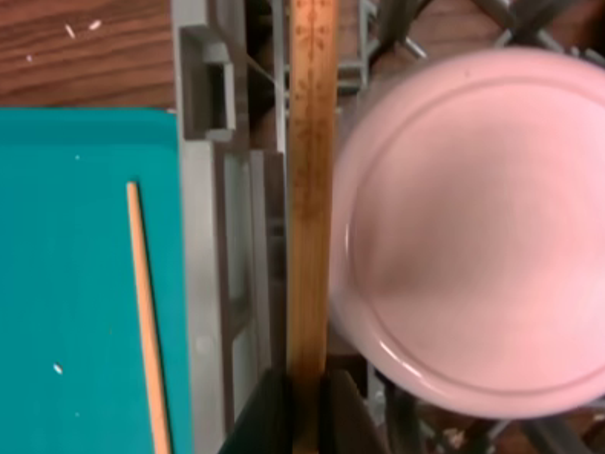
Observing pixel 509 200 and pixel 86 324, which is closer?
pixel 509 200

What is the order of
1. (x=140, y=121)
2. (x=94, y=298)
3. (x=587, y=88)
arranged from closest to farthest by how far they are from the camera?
(x=587, y=88) → (x=140, y=121) → (x=94, y=298)

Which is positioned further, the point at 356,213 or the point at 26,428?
the point at 26,428

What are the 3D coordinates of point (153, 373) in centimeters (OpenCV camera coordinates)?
(-7.1, 7.0, 23.8)

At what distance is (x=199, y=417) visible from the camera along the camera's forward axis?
134mm

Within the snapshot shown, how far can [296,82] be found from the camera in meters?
0.069

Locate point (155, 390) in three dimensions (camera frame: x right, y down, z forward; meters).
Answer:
(-0.070, 0.078, 0.239)

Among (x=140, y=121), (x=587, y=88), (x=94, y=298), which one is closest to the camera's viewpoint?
(x=587, y=88)

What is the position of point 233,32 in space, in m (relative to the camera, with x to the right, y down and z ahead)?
(-0.020, -0.058, 0.146)

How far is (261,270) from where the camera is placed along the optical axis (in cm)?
16.9

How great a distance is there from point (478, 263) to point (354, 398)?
62 mm

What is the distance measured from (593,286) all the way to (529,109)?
0.156 feet

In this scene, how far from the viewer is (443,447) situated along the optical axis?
8.48 inches

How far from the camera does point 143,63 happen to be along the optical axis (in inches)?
9.10

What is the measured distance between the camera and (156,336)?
0.781ft

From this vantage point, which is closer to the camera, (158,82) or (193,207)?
(193,207)

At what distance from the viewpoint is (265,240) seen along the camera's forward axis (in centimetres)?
17.1

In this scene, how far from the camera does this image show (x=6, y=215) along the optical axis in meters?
0.243

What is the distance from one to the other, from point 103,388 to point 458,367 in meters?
0.183

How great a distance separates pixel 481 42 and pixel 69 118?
0.185m

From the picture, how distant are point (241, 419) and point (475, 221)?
0.080 m

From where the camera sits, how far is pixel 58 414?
0.248m

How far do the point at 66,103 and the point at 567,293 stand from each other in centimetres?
22.5
